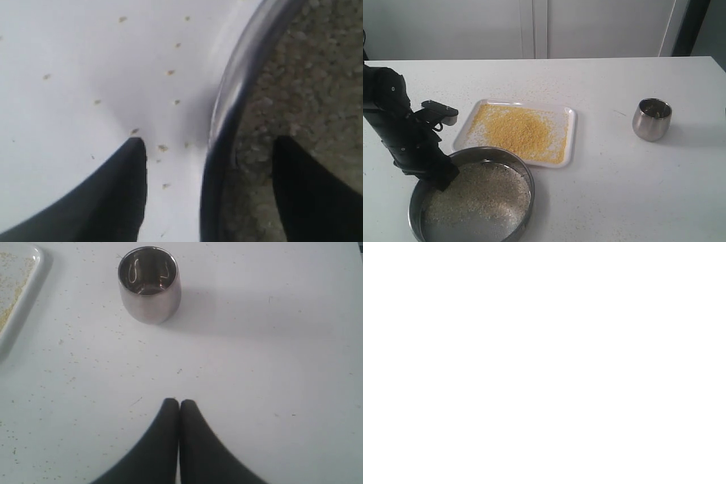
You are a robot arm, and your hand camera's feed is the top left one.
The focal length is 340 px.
how far ahead of the gripper tips is the pale grains at (329, 60) along its axis
Answer: 1.0 cm.
you need to point at the pale grains at (329, 60) - up or down in your camera picture?
A: down B: up
Answer: B
The pale grains at (329, 60) is on the left or the right of the end effector?
A: left B: right
Answer: B
